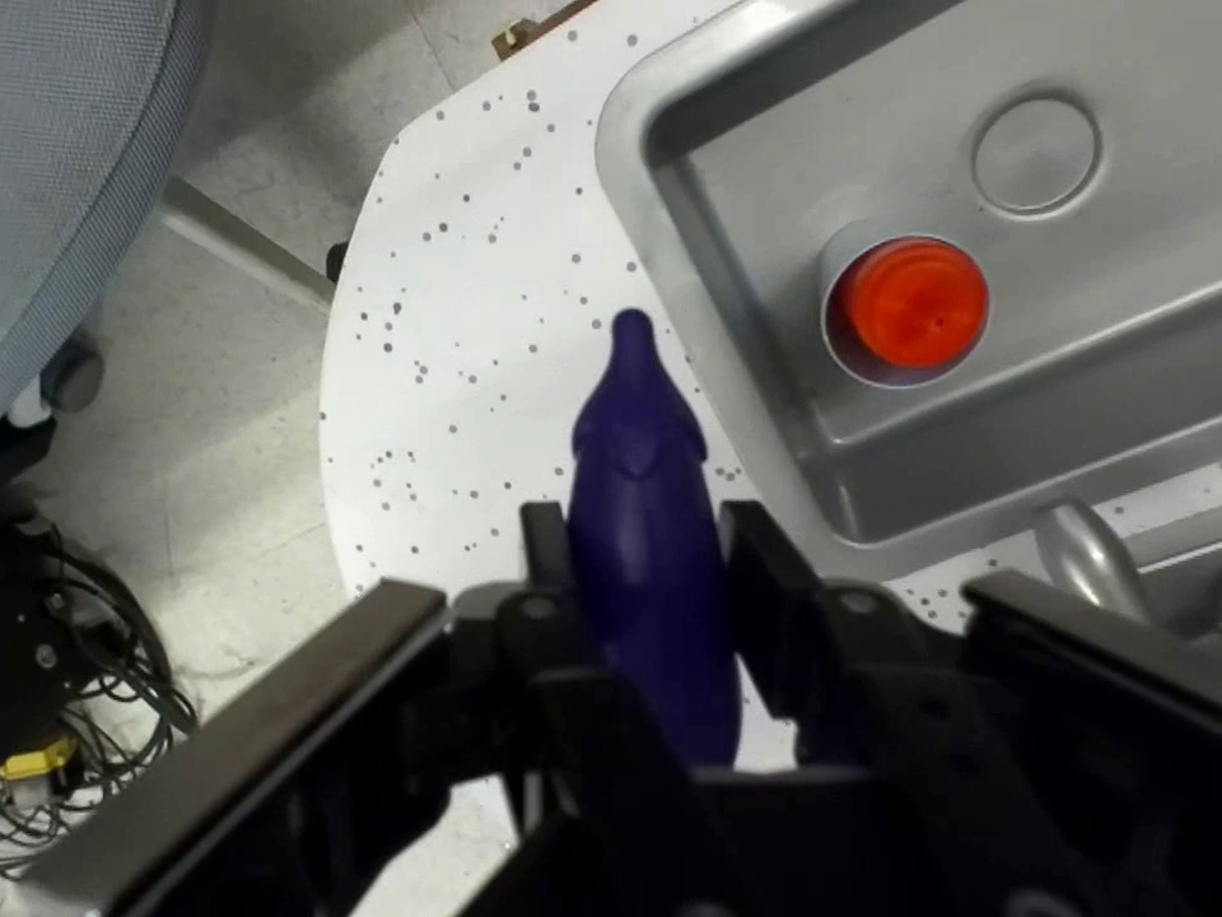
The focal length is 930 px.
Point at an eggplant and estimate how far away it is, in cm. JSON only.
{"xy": [642, 534], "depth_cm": 14.9}
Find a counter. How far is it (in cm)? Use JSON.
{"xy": [435, 433], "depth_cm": 33.9}
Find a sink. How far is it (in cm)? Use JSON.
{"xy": [1148, 231], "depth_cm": 32.9}
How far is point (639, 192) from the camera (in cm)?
28.7
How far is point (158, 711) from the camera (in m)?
1.10
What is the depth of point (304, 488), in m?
0.97
